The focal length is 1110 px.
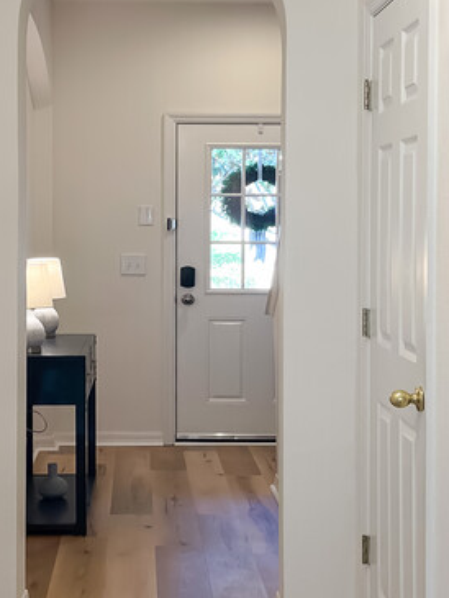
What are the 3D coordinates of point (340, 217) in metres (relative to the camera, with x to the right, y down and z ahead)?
(0.38, -0.27, 3.67)

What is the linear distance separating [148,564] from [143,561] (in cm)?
5

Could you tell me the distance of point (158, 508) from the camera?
5.41 m

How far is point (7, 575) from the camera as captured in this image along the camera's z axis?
143 inches

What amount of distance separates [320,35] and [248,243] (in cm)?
360

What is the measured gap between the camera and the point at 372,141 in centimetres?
345

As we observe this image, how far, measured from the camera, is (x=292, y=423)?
3.65 metres

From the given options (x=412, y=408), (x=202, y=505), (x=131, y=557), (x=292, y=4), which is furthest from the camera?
(x=202, y=505)

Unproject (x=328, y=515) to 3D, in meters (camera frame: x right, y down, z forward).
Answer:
(0.34, 0.71, 3.67)

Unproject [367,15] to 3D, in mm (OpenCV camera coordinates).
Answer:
(441, -877, 3492)

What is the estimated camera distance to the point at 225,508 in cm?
542

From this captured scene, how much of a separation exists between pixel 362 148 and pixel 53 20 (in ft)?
12.7

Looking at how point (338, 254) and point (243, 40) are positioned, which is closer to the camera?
point (338, 254)

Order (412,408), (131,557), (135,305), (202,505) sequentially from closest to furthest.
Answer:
(412,408) → (131,557) → (202,505) → (135,305)

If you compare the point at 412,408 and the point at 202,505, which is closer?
the point at 412,408

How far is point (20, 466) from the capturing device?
368cm

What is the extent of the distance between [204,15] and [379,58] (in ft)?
12.7

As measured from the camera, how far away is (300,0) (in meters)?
3.64

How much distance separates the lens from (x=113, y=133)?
7.01 meters

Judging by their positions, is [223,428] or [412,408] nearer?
[412,408]

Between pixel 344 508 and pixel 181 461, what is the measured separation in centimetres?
300

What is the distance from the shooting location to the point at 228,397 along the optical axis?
717cm

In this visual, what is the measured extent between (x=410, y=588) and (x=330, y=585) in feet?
2.52
